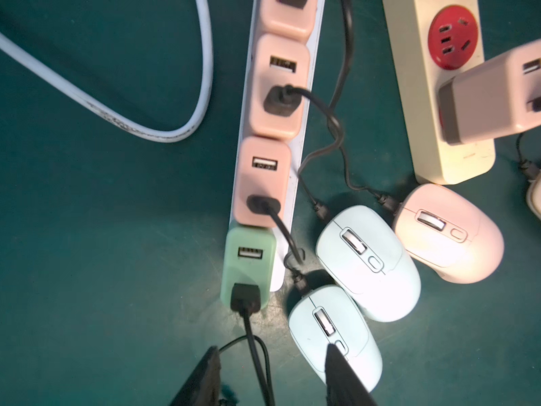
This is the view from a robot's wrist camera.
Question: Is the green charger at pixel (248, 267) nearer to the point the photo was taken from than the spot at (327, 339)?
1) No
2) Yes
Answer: 2

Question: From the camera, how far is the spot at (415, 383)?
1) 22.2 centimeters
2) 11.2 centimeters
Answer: 1

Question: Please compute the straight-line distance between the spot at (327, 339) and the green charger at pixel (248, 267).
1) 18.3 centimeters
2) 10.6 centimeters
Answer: 2

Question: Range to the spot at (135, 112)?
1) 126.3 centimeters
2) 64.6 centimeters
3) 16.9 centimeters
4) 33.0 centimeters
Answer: 3

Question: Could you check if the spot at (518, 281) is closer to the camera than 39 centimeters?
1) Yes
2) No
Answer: 1

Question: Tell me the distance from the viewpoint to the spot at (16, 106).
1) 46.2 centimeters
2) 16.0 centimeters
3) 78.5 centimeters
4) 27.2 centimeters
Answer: 2

